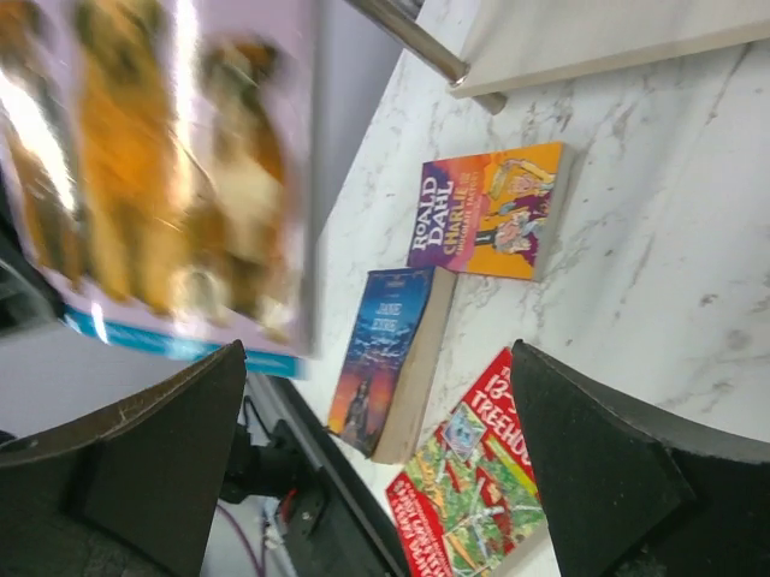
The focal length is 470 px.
Question: As pictured, are the gripper fingers to the right or the left of the red Treehouse book @ <463, 499>?
Answer: left

Question: Looking through the camera, how would the blue book @ <383, 387> have to move, left/right, up/down and forward/back, to end up at the cover @ <485, 203>? Report lengths in inches.
Answer: 4.1 in to the right / 7.6 in up / 0.6 in back

Question: In image coordinates, must the red Treehouse book @ <463, 499> move up or down to reach the cover @ <485, 203>?
Answer: up

